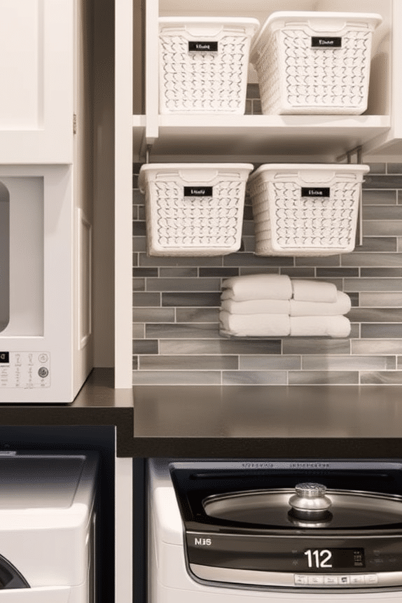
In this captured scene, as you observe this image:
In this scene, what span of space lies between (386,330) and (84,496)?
3.79ft

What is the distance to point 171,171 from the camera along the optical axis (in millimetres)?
1863

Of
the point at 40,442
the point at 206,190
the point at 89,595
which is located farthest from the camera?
the point at 40,442

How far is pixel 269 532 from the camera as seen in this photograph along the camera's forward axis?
4.37ft

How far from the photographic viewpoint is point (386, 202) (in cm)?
235

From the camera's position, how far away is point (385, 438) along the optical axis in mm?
1498

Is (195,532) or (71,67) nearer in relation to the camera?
(195,532)

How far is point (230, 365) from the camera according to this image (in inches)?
90.4

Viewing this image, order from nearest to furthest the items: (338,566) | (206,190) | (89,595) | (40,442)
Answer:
1. (338,566)
2. (89,595)
3. (206,190)
4. (40,442)

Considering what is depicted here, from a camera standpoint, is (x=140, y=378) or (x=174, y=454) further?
(x=140, y=378)

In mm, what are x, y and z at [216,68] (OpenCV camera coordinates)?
(32, -531, 1811)

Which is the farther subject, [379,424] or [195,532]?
[379,424]

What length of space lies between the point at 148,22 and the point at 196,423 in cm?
90

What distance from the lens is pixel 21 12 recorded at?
1.65 meters

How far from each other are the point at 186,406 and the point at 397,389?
72cm

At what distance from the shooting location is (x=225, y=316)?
7.21 ft

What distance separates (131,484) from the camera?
1.53 metres

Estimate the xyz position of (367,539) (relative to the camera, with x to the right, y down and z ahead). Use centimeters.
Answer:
(29, 41, 133)

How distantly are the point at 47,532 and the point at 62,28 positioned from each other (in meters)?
1.03

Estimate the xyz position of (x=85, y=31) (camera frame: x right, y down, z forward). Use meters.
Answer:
(-0.31, -0.71, 2.05)

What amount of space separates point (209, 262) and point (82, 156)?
557 mm

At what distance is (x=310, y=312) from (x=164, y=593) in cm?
104

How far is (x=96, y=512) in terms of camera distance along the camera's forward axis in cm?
192
